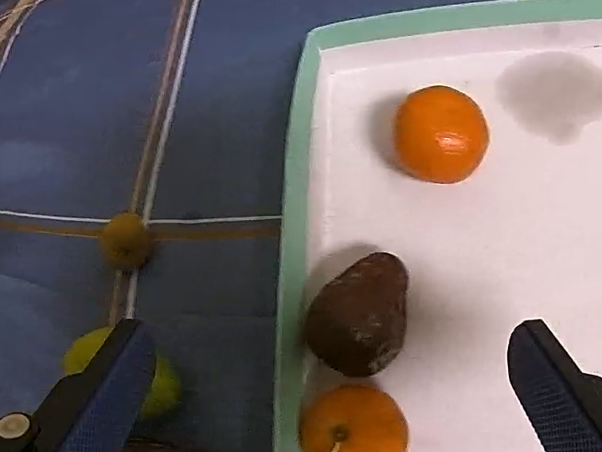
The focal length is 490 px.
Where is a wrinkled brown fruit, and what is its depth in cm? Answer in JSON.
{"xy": [354, 326], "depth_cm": 15.3}
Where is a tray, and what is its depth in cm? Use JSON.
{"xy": [598, 189], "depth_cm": 17.8}
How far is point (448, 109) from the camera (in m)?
0.18
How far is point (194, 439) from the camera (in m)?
0.18
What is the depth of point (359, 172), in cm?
20.9
